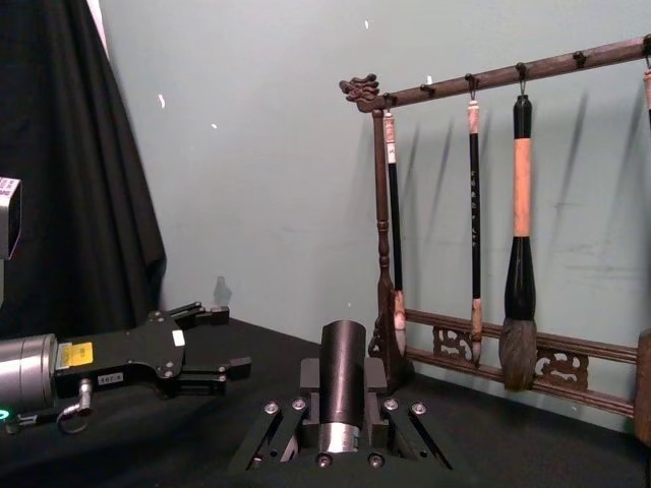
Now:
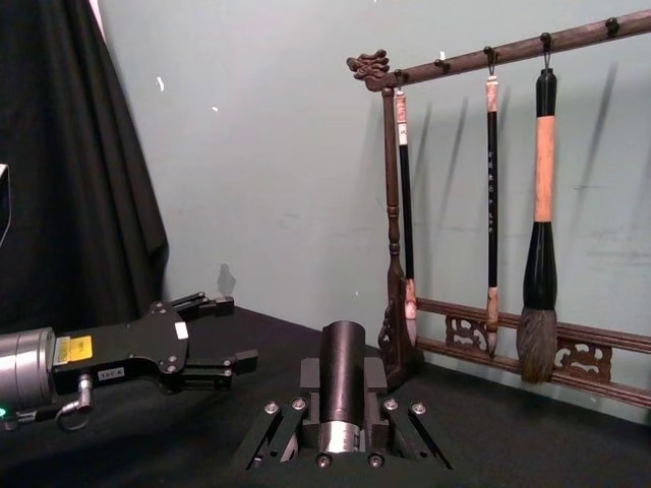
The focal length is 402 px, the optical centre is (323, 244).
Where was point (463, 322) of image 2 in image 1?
[449, 333]
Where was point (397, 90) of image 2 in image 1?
[386, 112]
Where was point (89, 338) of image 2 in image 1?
[89, 344]
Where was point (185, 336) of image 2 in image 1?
[182, 343]
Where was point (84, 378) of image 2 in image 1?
[85, 382]
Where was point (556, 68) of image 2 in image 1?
[531, 95]
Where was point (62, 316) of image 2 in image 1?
[59, 327]
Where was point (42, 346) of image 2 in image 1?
[45, 351]
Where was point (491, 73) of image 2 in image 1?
[472, 98]
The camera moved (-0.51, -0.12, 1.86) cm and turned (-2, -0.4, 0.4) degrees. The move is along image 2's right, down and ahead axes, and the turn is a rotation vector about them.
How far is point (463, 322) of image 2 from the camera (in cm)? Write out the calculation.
Match in image 1: (449, 333)
Lens distortion: small
With the camera's turn undone = (449, 333) rotated by (2, 0.4, -0.4) degrees = (452, 318)
Shift in x = 452 - 463 = -11 px
Pixels from centre = 452 - 323 = 129 px
Depth = (focal length * move right - pixels from centre * move ahead) / shift = (402 * (-0.51) - 129 * 1.86) / (-11) = (-205.02 - 239.94) / (-11) = -444.96 / (-11) = 40.5 cm
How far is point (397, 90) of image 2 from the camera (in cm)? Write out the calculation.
Match in image 1: (386, 112)
Lens distortion: small
With the camera's turn undone = (386, 112) rotated by (2, 0.4, -0.4) degrees = (389, 96)
Shift in x = 389 - 397 = -8 px, too small to triangulate
Estimated depth: about 38.9 cm
